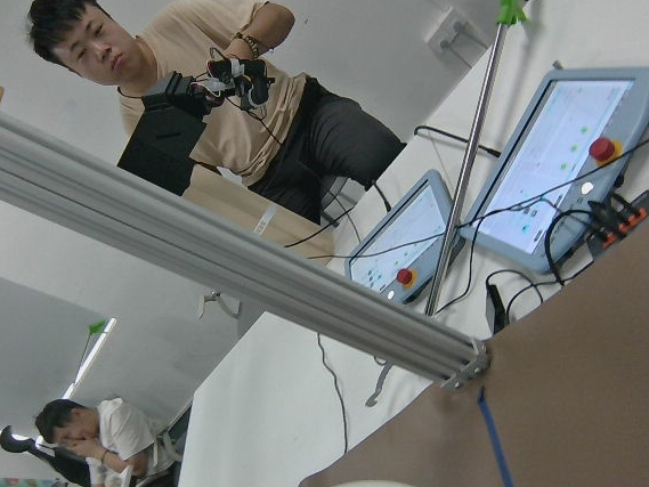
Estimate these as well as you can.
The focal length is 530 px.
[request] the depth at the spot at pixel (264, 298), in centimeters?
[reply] 51.4 centimeters.
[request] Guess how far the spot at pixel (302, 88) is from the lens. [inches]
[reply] 63.7 inches.
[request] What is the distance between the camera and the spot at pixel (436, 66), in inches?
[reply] 93.4 inches.
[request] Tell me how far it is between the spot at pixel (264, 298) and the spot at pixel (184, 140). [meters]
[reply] 0.686 meters.
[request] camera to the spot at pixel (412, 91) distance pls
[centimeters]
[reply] 244.3 centimeters.
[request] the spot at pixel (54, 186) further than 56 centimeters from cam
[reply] No.
